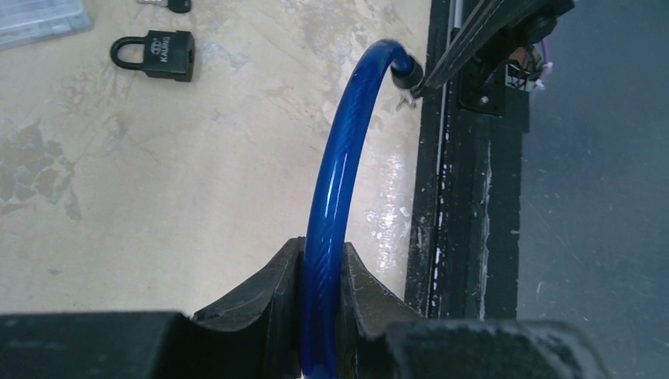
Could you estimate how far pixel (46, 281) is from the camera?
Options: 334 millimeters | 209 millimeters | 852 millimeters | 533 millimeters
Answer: 334 millimeters
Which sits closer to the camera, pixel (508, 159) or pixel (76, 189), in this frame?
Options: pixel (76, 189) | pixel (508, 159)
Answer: pixel (76, 189)
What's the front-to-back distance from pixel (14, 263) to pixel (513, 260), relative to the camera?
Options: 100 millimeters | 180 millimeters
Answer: 100 millimeters
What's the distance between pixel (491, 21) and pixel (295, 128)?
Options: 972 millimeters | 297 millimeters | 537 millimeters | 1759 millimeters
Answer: 297 millimeters
